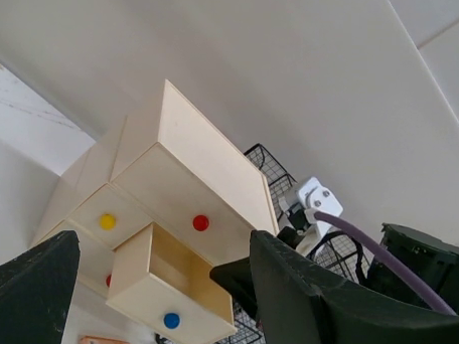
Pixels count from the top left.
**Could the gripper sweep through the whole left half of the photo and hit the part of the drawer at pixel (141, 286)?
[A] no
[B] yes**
[B]

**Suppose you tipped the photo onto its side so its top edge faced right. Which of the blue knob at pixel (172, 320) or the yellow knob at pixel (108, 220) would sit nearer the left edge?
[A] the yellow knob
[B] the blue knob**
[B]

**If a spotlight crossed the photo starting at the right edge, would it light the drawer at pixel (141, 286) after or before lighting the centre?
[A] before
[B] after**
[B]

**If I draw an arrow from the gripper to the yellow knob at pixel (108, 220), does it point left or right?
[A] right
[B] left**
[B]

